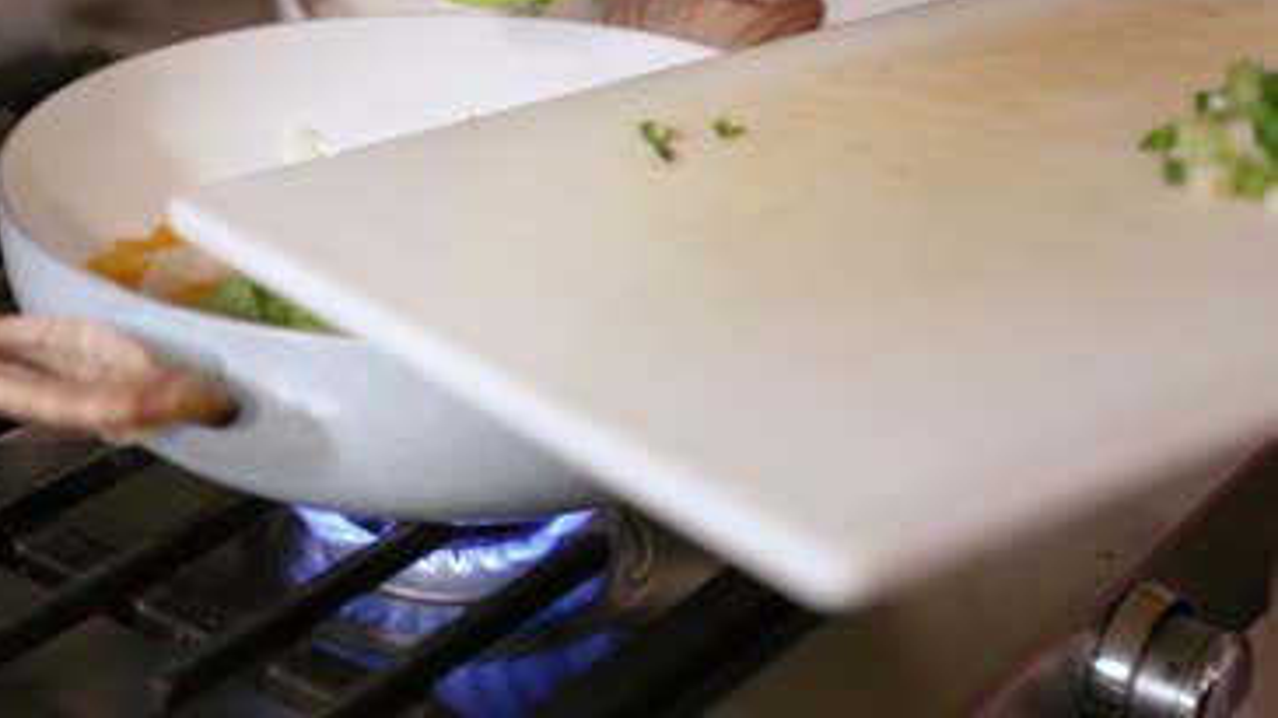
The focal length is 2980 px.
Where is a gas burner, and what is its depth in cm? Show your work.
Pixel: (456, 558)
Edge pixels: (320, 551), (589, 523)
Span in the image = √((589 − 320)² + (551 − 523)²) = 270 px
Actual span ≈ 10.5 cm
Depth = focal length × actual span ÷ span in the image = 2980 × 10.5 ÷ 270 = 115.9 cm
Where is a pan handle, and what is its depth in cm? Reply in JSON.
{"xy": [64, 376], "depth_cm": 105.4}
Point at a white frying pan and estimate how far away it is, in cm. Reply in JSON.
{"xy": [225, 362], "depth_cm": 105.0}
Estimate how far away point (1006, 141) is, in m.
1.157
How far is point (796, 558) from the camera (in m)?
0.893
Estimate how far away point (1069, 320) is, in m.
1.019
